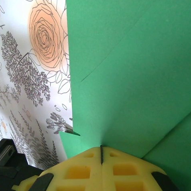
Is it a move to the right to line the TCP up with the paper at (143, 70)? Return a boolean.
true

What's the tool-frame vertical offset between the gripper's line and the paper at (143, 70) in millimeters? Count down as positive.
-54

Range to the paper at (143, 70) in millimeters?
60

